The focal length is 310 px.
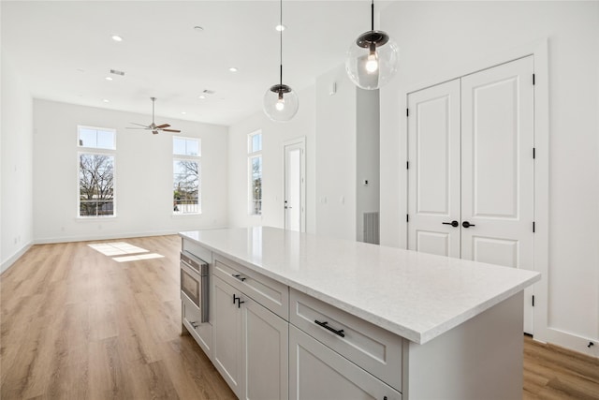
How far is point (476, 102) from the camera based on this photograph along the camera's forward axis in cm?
288

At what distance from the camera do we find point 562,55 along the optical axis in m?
2.38

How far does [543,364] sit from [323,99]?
4705 millimetres

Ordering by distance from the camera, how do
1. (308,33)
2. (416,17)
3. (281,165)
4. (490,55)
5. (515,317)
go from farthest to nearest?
(281,165), (308,33), (416,17), (490,55), (515,317)

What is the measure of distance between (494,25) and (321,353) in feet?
10.2

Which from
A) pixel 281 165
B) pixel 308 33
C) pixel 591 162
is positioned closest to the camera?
pixel 591 162

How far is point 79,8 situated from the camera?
12.1 feet

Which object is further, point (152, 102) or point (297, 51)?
point (152, 102)

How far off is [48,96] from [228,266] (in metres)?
7.84

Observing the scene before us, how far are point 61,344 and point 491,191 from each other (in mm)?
3931

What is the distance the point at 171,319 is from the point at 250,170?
6253 millimetres

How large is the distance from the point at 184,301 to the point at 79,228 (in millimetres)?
6917

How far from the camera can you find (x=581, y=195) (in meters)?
2.31

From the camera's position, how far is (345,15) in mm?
3850

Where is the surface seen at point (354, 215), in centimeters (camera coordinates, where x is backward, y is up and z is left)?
(-495, -26, -88)

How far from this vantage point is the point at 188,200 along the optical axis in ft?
31.2

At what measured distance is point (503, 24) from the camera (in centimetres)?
267

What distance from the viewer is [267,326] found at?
144 cm

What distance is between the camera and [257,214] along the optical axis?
8.59 meters

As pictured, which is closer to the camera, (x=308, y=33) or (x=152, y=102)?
(x=308, y=33)

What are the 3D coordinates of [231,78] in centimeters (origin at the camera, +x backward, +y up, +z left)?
(-591, 233, 130)

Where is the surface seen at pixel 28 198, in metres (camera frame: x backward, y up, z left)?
(-6.76, 0.04, 5.93)

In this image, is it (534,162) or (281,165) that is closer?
(534,162)
